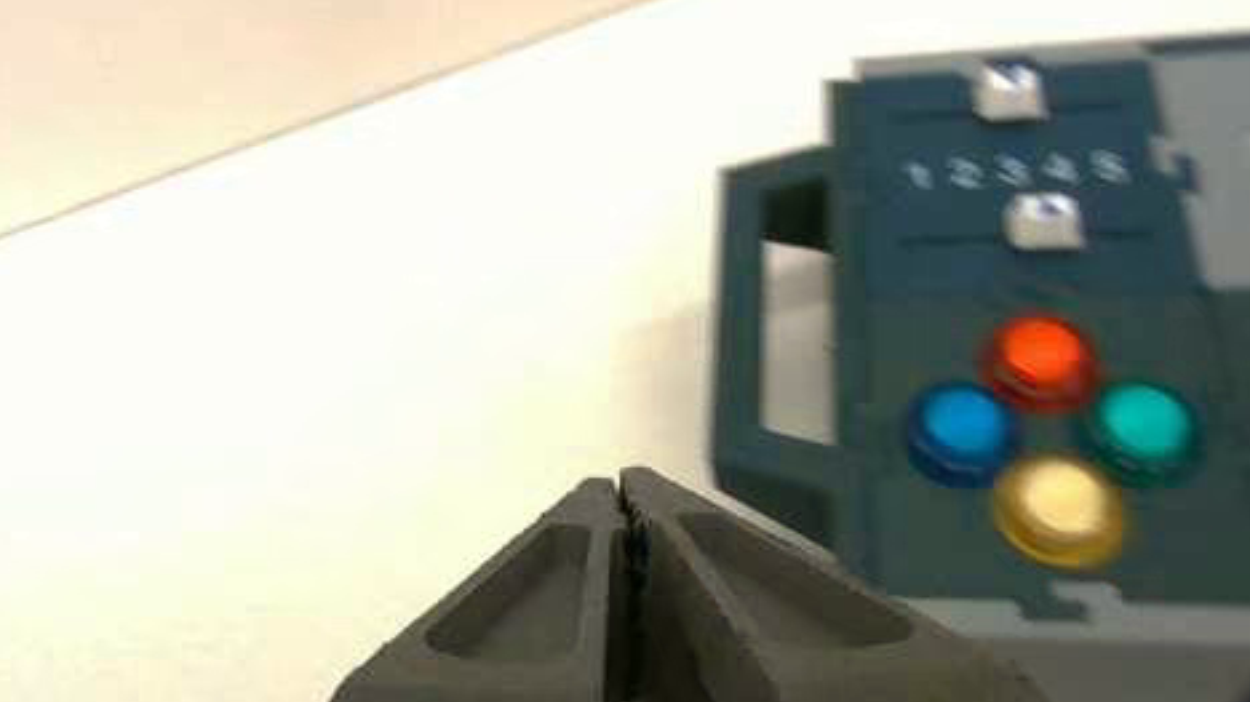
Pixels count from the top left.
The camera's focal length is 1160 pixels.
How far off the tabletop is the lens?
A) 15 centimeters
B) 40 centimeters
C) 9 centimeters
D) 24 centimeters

B

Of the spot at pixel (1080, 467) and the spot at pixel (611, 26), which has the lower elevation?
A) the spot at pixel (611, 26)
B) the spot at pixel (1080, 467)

A

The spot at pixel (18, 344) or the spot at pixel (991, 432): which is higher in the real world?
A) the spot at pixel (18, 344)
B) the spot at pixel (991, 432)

B

